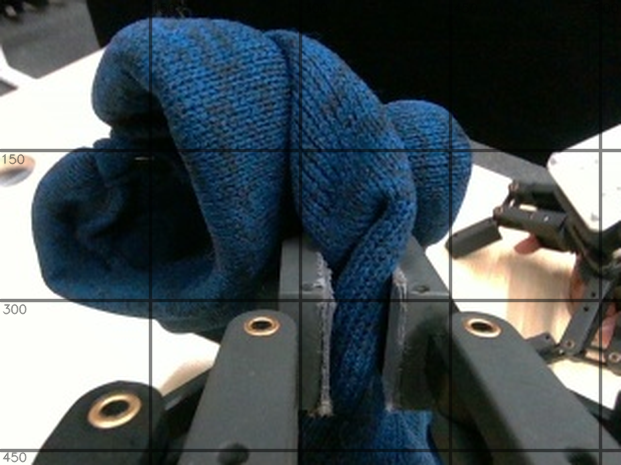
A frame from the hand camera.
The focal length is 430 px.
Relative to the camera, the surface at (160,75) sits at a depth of 78 millimeters.
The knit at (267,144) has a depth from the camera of 86 millimeters.
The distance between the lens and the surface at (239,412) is 52 millimeters.
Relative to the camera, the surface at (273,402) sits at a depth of 54 millimeters.
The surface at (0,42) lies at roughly 1737 millimeters from the camera.
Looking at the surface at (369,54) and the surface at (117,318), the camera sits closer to the surface at (117,318).
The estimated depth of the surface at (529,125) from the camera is 1186 millimeters.
